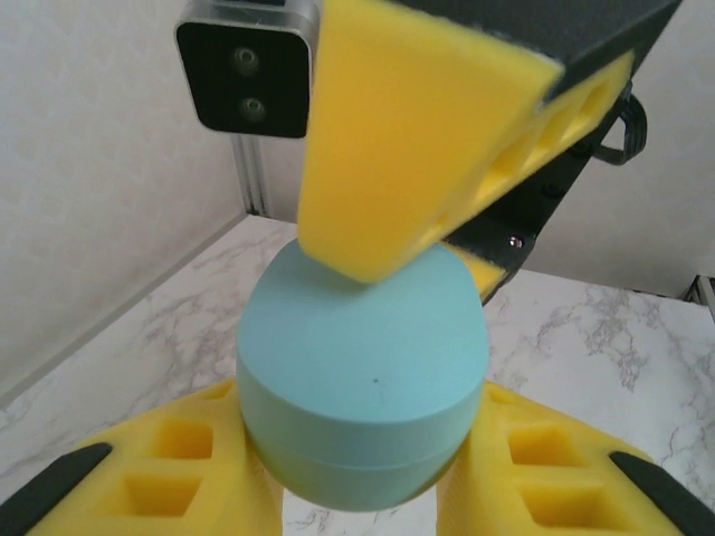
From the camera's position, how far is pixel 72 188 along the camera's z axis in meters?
0.517

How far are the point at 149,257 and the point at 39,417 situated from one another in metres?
0.267

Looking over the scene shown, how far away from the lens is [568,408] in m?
0.438

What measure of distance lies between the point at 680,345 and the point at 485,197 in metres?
0.571

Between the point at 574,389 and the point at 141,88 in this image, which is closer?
the point at 574,389

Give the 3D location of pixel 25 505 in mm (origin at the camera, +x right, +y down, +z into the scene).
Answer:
(-38, 27, 50)

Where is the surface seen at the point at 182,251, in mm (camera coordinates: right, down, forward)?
(-283, -26, 720)

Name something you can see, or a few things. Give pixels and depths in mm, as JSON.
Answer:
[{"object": "teal case", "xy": [363, 391], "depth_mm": 56}]

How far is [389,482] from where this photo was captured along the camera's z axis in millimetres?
62

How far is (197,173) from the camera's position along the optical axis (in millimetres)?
716

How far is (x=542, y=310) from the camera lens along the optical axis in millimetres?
560

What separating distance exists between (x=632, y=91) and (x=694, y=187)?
0.151 m

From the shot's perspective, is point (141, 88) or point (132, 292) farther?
point (132, 292)

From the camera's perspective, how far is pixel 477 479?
5.8 cm

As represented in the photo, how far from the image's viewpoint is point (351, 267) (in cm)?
6.6

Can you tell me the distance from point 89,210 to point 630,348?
673 millimetres

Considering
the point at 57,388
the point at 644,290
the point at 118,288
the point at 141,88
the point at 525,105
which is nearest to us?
the point at 525,105

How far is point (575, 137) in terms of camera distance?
0.082 meters
